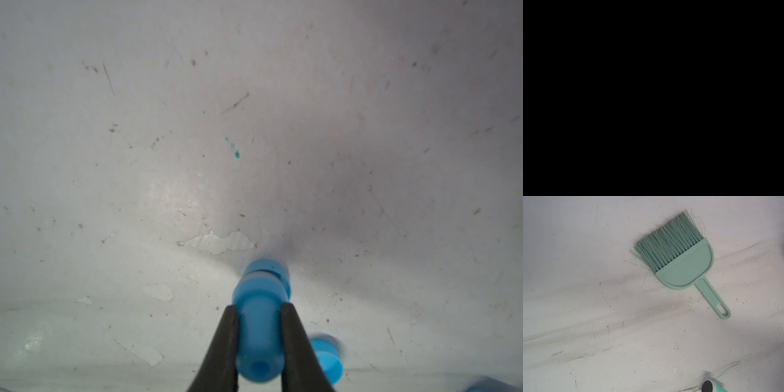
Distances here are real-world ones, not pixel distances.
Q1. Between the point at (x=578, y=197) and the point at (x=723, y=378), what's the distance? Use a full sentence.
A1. From the point at (x=578, y=197) to the point at (x=723, y=378) it is 39.0 centimeters.

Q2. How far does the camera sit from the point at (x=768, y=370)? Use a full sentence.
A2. Seen from the camera, the point at (x=768, y=370) lies at a depth of 28.4 centimeters.

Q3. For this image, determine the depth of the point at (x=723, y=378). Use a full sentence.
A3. From the look of it, the point at (x=723, y=378) is 26.7 centimeters from the camera.

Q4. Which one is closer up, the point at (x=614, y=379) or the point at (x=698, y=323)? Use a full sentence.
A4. Between the point at (x=614, y=379) and the point at (x=698, y=323), the lens is nearest to the point at (x=614, y=379).

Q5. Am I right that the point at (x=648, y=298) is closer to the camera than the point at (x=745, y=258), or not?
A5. yes

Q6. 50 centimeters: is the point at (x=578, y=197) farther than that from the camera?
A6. no

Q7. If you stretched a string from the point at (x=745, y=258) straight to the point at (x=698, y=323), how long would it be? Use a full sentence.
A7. The 3D distance between the point at (x=745, y=258) and the point at (x=698, y=323) comes to 16.0 centimeters.

